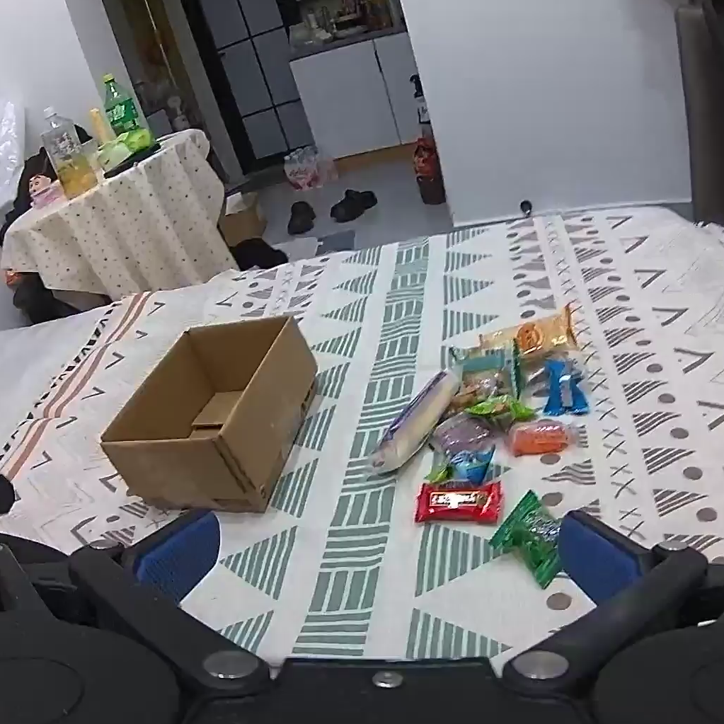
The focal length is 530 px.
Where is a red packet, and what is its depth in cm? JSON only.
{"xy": [441, 502], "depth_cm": 42.0}
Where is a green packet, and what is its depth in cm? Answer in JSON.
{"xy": [531, 531], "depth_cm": 35.8}
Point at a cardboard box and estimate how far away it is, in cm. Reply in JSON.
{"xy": [232, 419], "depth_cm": 43.5}
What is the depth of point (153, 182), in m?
1.05
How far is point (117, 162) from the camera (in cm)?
103.8
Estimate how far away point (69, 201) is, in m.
0.99
